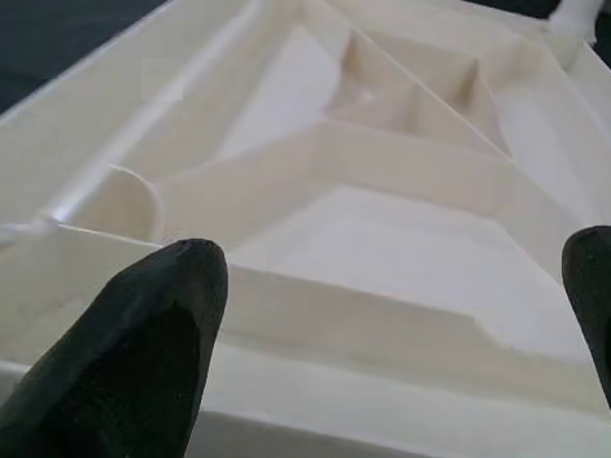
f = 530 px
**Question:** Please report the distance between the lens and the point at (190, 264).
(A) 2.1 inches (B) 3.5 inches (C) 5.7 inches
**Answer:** (B) 3.5 inches

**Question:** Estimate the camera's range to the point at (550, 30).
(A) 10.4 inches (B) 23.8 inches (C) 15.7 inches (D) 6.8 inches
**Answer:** (C) 15.7 inches

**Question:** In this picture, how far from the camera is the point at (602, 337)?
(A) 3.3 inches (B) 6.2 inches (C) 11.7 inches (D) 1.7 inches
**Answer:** (A) 3.3 inches

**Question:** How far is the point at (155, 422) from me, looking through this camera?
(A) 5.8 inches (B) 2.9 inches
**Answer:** (B) 2.9 inches

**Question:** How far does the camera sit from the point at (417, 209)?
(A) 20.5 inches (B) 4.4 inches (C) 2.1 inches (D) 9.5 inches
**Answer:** (D) 9.5 inches

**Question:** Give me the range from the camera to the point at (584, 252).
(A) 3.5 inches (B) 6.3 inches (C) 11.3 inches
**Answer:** (A) 3.5 inches

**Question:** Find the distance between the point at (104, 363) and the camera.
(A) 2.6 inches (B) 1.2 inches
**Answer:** (A) 2.6 inches

